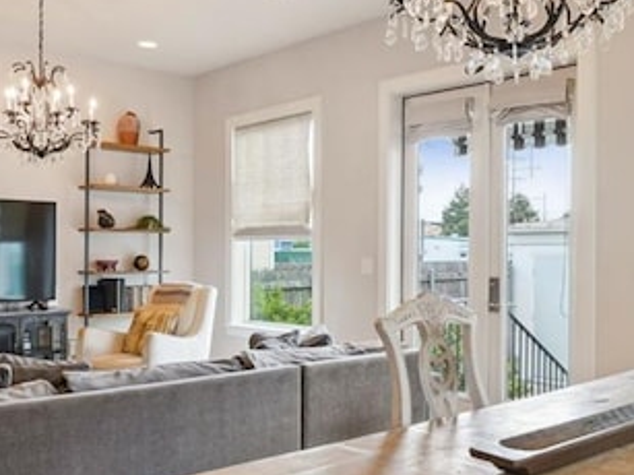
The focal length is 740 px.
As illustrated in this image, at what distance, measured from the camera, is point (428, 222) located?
5181 mm

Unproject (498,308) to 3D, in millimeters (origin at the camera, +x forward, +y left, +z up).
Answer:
(4666, -1171, -458)

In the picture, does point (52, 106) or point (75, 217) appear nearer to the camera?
point (52, 106)

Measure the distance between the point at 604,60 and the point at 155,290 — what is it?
144 inches

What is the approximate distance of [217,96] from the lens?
6988 mm

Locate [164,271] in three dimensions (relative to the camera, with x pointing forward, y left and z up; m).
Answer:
(7.04, 1.43, -0.32)

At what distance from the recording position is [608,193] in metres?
3.91

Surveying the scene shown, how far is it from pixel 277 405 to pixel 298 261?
3211 mm

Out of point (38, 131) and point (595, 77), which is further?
point (38, 131)

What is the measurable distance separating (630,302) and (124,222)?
182 inches

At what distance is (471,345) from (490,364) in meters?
2.32

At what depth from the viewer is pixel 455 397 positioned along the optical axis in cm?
243

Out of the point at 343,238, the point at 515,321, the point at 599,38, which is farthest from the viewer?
the point at 343,238

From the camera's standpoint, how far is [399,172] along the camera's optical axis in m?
5.31

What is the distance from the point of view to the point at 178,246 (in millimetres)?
7212

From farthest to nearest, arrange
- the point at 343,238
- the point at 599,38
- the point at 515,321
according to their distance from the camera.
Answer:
the point at 343,238
the point at 515,321
the point at 599,38

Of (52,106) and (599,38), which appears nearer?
(599,38)

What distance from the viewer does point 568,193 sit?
4325mm

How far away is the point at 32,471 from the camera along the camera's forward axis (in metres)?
2.52

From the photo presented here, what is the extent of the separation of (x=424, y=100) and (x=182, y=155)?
9.60 feet

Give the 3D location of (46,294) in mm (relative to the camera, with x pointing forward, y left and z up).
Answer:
(6093, 2172, -461)

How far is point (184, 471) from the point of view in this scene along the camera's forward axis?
2.85m

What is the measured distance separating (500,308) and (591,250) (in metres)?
0.85
